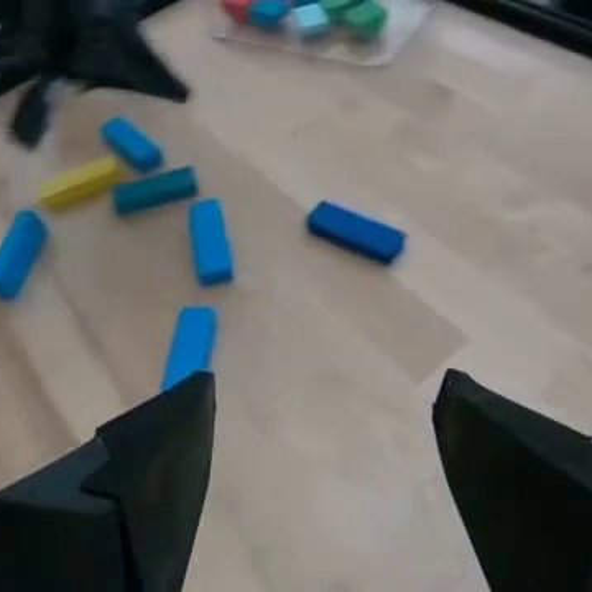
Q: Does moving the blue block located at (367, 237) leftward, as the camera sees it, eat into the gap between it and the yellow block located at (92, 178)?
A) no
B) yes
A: B
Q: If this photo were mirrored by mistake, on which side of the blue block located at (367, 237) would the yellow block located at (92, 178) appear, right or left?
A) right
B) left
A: A
